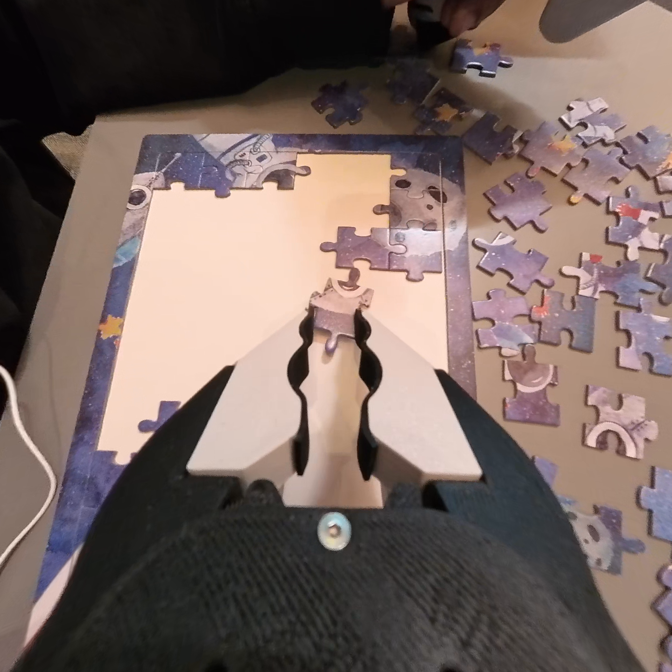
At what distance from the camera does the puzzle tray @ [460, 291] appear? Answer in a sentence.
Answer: The estimated depth of the puzzle tray @ [460, 291] from the camera is 16.2 centimetres.
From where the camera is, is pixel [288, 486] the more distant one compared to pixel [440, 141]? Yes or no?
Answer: no
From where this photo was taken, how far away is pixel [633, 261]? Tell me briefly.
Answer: By my estimate, pixel [633, 261] is 16.1 centimetres from the camera.
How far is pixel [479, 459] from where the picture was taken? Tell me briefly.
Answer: Pixel [479, 459] has a depth from the camera of 6.6 centimetres.
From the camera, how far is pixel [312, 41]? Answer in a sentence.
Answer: The estimated depth of pixel [312, 41] from the camera is 18.3 centimetres.
